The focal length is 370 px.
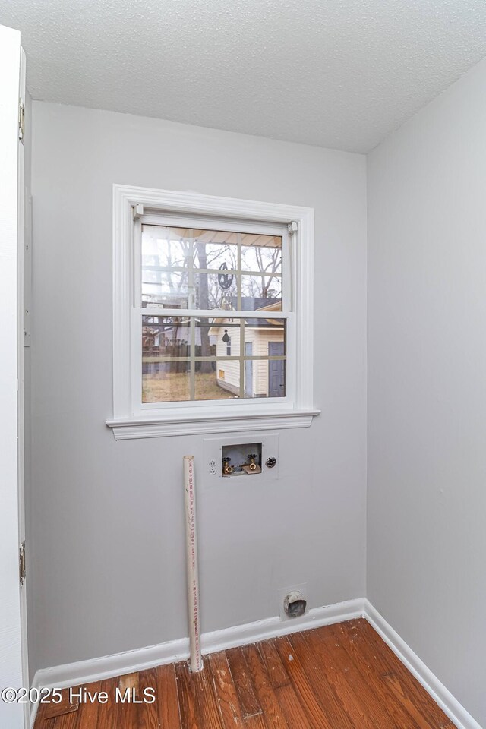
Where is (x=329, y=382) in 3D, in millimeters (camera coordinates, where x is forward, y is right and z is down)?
(2043, 478, 98)

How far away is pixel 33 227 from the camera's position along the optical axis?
1595 millimetres

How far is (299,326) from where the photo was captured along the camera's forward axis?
6.52ft

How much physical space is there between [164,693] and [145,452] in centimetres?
103

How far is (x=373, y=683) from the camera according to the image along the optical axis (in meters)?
1.66

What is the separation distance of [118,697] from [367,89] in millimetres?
2789

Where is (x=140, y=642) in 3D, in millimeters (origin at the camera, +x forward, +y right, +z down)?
(1767, -489, 1322)

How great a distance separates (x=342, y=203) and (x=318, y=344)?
78 centimetres

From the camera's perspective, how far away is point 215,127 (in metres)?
1.80

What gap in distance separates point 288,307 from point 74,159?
1.22 metres

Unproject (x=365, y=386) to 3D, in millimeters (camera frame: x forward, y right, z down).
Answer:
(2111, 696, 123)

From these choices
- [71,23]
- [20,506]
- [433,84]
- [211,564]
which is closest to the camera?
[20,506]

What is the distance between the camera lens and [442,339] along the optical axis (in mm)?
1593

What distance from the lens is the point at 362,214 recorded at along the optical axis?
2072mm

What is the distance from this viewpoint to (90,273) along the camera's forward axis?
168cm

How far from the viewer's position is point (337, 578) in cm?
207

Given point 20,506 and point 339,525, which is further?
point 339,525

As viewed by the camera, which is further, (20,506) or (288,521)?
(288,521)

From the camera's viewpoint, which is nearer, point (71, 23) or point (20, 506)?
point (20, 506)

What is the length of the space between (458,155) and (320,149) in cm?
73

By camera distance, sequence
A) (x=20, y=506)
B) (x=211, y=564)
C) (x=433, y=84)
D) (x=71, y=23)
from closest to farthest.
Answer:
(x=20, y=506) → (x=71, y=23) → (x=433, y=84) → (x=211, y=564)

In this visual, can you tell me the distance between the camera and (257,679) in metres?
1.69

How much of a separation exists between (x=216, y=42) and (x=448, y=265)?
122 cm
